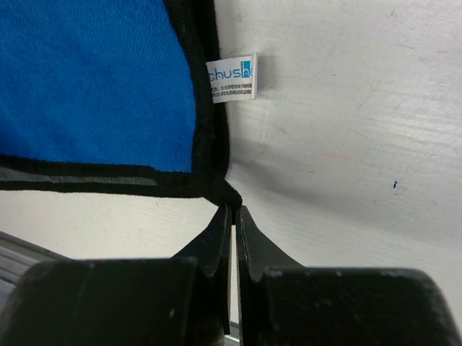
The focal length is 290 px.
In this gripper camera view, is the white label located at <232, 79> narrow enough to fit between fingers that open to 0.055 m? Answer: Yes
If the robot picked up the white label located at <232, 79>, would it need to carry it left or right to reach the blue towel located at <86, 86>? Answer: Left
